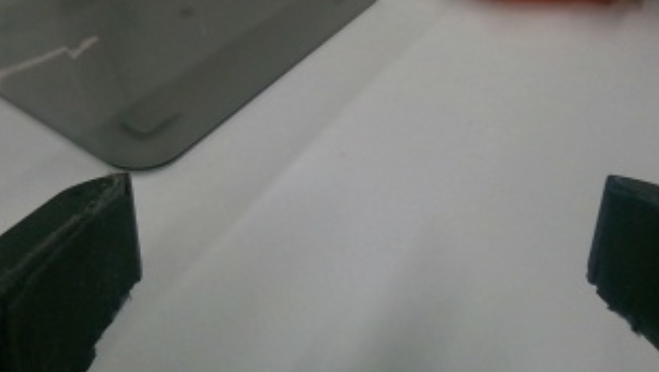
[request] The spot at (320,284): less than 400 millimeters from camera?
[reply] Yep.
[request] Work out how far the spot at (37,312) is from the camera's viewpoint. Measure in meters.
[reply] About 0.062 meters.
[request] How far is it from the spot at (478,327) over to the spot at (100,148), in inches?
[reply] About 6.4 inches.
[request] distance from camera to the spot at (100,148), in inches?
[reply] About 7.4 inches.
